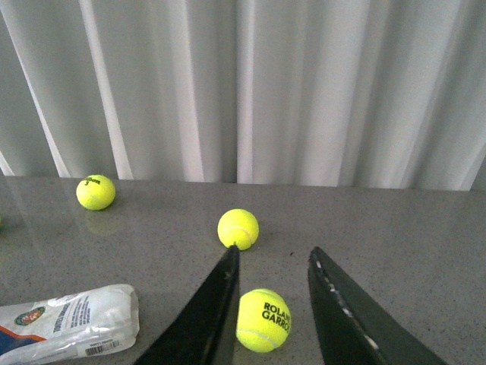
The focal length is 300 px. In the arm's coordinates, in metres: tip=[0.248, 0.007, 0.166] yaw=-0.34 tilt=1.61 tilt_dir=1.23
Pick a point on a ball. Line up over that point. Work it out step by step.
Ball: pixel (238, 230)
Where the gripper would land: below the picture
Error right in the picture: about -0.022 m
Error up in the picture: about 0.307 m
Picture right, in the arm's axes = (cos(yaw), sin(yaw)) = (cos(-0.34), sin(-0.34)) = (0.943, -0.333)
Picture up, in the arm's axes = (-sin(yaw), cos(yaw)) = (0.333, 0.943)
Move = error right * picture right + error up * picture up = -0.022 * (0.943, -0.333) + 0.307 * (0.333, 0.943) = (0.081, 0.297) m
Target = tip + move = (0.248, 0.007) + (0.081, 0.297) = (0.329, 0.304) m
Length of the move = sqrt(0.081^2 + 0.297^2) = 0.308 m
Lined up before moving (within 0.02 m)? 0.308 >= 0.02, so no
